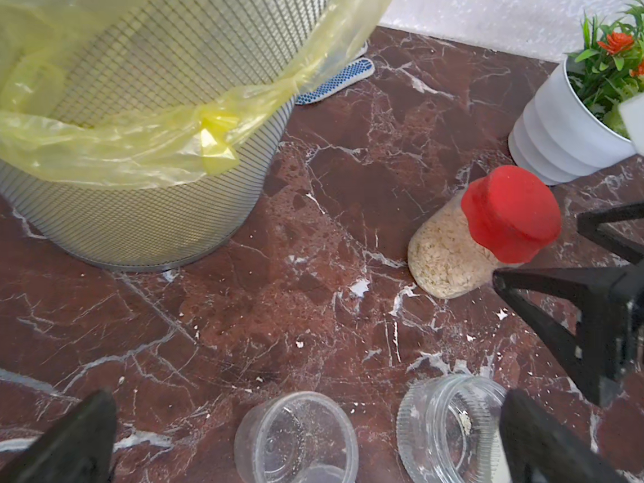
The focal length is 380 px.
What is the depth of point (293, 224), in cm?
37.5
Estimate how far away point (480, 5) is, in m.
0.587
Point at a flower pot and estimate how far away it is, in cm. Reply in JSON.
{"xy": [564, 144], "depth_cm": 43.2}
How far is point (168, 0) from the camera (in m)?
0.103
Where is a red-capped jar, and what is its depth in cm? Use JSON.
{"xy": [500, 219], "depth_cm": 27.7}
